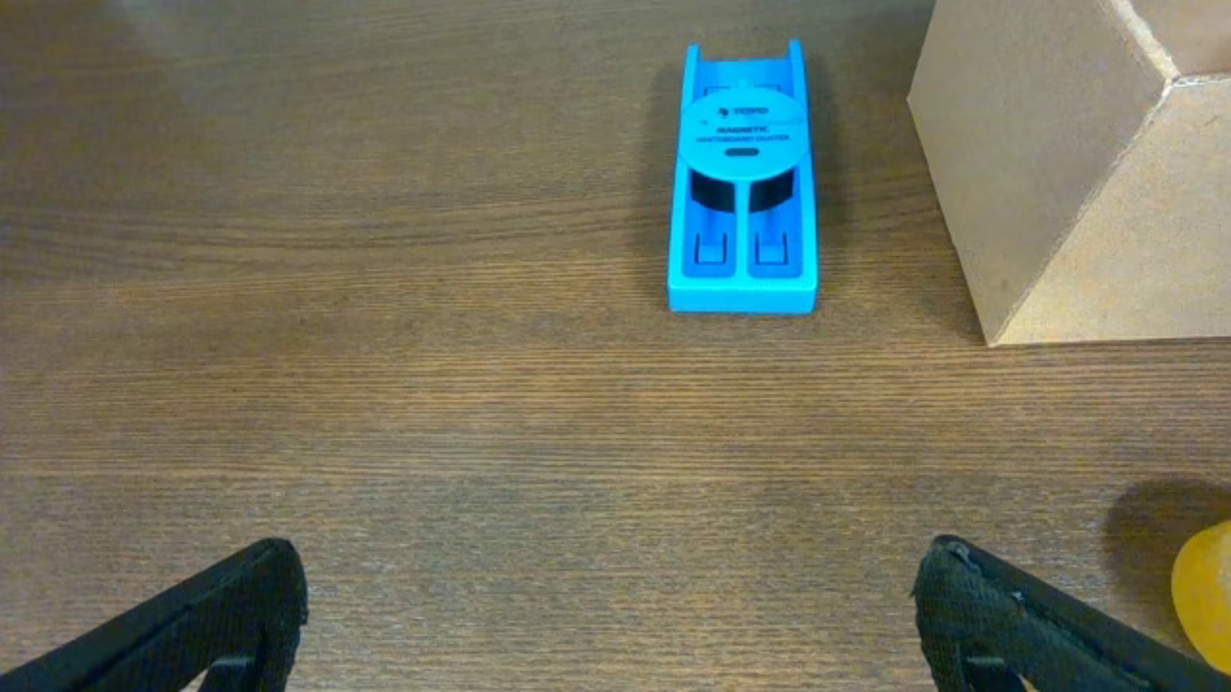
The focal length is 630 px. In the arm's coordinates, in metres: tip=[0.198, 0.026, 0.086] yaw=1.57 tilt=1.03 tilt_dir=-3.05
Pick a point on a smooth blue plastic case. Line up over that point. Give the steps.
Smooth blue plastic case: at (745, 247)
Spot straight below the gripper: (663, 649)
Error right in the picture ≈ 0.036 m
Error up in the picture ≈ 0.129 m
Picture right, in the arm's axes = (cos(yaw), sin(yaw)) = (cos(1.57), sin(1.57)) = (0.001, 1.000)
Picture up, in the arm's axes = (-sin(yaw), cos(yaw)) = (-1.000, 0.001)
Move = error right * picture right + error up * picture up = 0.036 * (0.001, 1.000) + 0.129 * (-1.000, 0.001) = (-0.129, 0.036) m
Target = tip + move = (0.198, 0.026) + (-0.129, 0.036) = (0.069, 0.062) m
Distance to move = sqrt((-0.129)^2 + 0.036^2) = 0.134 m
Lined up before moving (within 0.02 m)? 0.134 >= 0.02, so no
